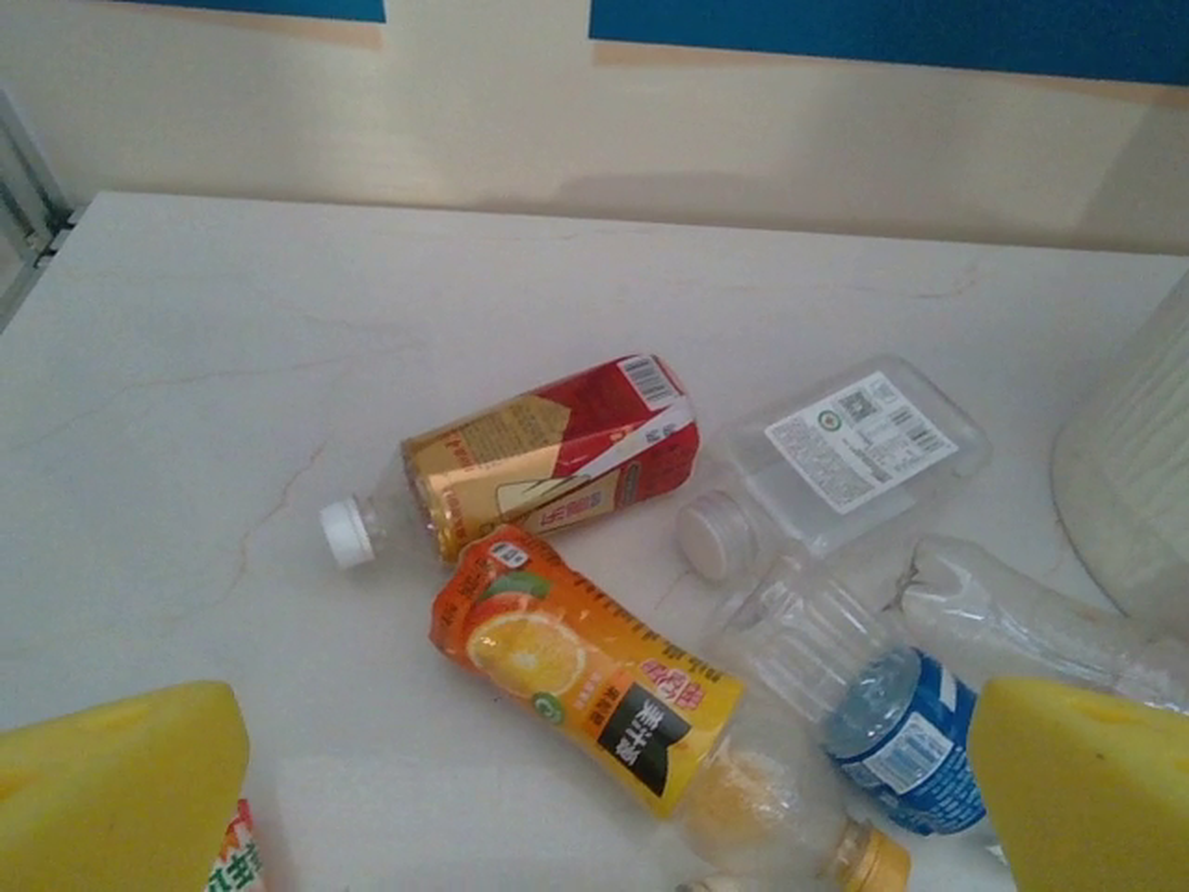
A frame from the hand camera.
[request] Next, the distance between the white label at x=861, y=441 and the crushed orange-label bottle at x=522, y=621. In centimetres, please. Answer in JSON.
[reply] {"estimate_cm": 19.7}
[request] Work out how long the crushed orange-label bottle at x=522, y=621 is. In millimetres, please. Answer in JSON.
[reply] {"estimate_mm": 119}
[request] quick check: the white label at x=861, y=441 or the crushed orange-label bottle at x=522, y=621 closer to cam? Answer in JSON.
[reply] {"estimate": "crushed orange-label bottle"}
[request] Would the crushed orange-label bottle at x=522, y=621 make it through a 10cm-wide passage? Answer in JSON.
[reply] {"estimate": true}
